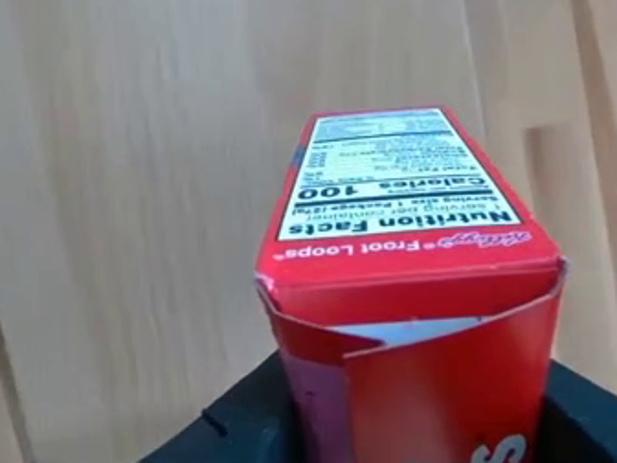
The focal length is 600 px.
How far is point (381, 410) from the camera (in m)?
0.07
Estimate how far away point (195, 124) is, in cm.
22.5
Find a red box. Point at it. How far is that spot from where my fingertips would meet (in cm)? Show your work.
Where the fingertips would meet: pixel (410, 366), depth ≈ 10.9 cm
Red box: pixel (408, 390), depth ≈ 7.5 cm
Ahead = object depth - fingertip depth = 7.5 - 10.9 = -3.4 cm
Right of the fingertips ≈ -0.4 cm
Down from the fingertips ≈ -0.3 cm
Distance = sqrt(ahead^2 + right^2 + down^2) = sqrt((-3.4)^2 + (-0.4)^2 + (-0.3)^2) = 3.4 cm
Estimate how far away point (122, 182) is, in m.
0.23
